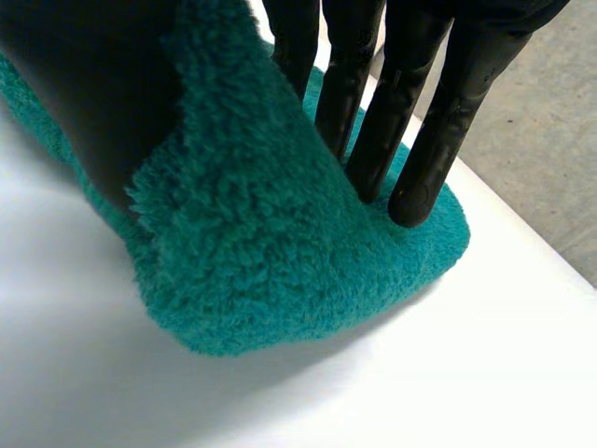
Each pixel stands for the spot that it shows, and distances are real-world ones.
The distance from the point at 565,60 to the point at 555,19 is 3.0 in.
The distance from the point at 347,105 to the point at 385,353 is 3.9 in.
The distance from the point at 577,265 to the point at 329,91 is 22.7 in.
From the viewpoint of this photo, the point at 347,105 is 5.6 in away.
